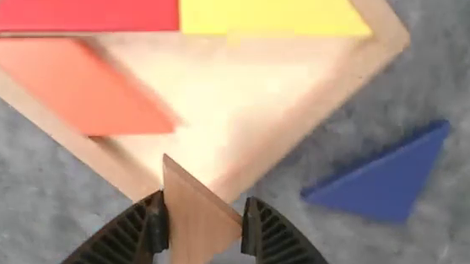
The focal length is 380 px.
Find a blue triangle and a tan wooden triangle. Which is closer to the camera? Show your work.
Blue triangle: at (386, 184), depth ≈ 16.8 cm
Tan wooden triangle: at (195, 234), depth ≈ 12.5 cm
Comparison: 12.5 < 16.8
Closer: tan wooden triangle
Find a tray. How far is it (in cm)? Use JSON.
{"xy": [386, 40], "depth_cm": 14.7}
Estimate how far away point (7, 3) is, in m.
0.14
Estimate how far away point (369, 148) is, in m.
0.17
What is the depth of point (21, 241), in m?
0.18
